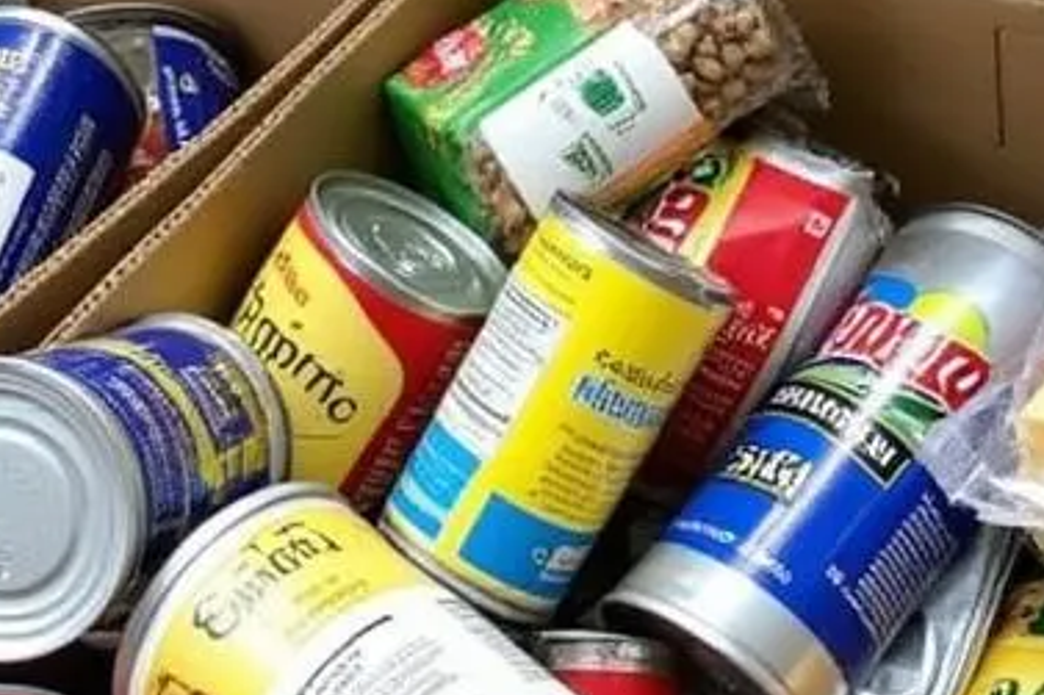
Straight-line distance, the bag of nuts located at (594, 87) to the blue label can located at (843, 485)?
Approximately 0.14 m.
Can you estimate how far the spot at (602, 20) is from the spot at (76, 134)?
Approximately 0.15 m.
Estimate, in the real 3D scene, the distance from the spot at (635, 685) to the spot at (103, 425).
Looks like 0.14 m.
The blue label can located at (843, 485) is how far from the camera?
Roughly 1.23 m from the viewpoint.
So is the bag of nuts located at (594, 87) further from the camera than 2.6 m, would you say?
no
